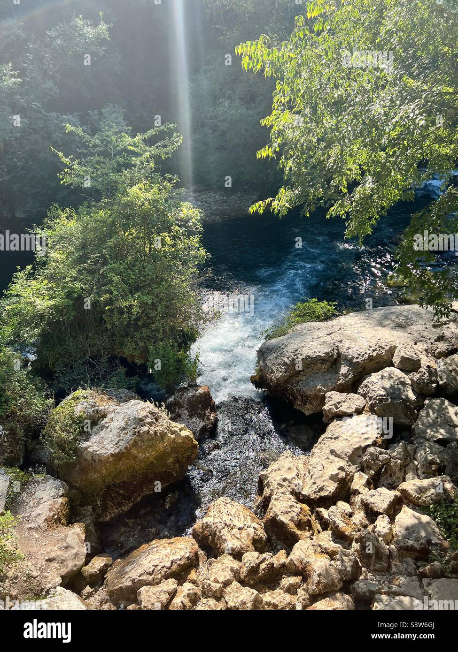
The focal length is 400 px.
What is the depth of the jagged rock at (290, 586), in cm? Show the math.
Opposite edges: (279, 585), (301, 585)
Physical size: about 30.4 cm
Size in the image = 301 - 279 = 22 px
Depth = focal length * physical size / size in the image = 400 * 30.4 / 22 = 552.7 cm
